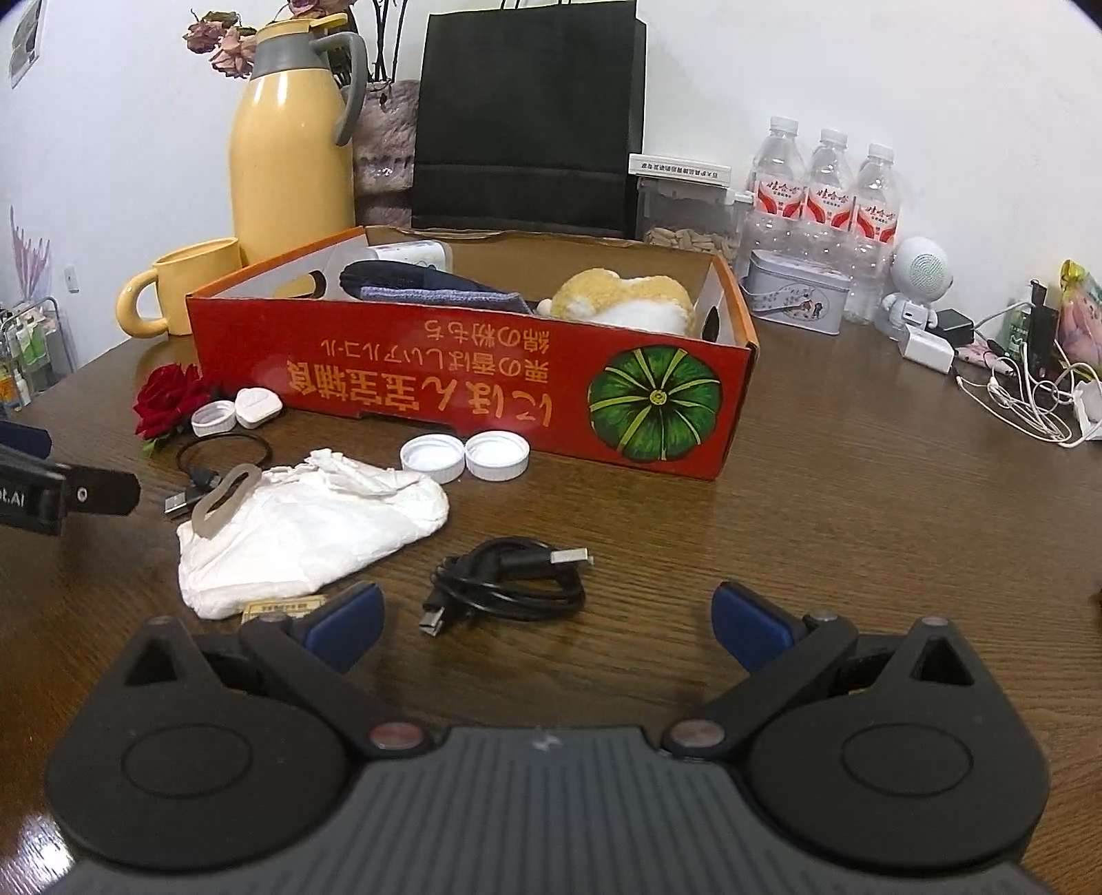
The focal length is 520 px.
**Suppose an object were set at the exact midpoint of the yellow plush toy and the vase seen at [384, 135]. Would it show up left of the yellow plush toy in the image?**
yes

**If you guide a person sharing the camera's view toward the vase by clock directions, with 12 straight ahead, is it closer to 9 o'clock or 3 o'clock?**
9 o'clock

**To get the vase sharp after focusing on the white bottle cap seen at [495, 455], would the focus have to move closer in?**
no

